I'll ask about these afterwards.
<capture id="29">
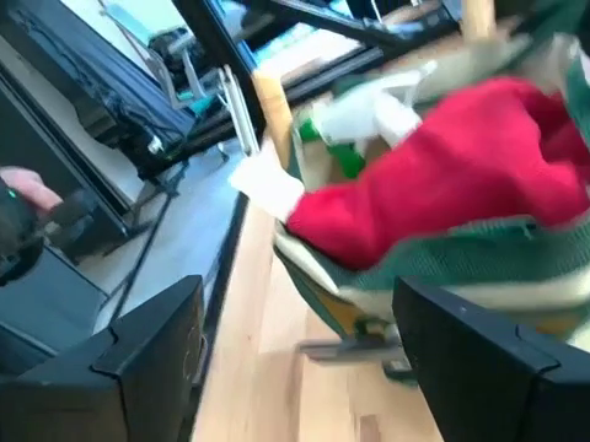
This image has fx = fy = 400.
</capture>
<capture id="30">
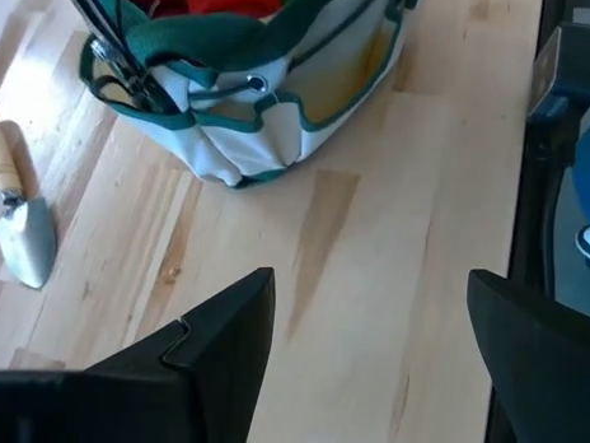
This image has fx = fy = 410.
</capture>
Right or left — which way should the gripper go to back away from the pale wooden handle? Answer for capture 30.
Right

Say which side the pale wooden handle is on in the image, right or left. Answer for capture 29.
Right

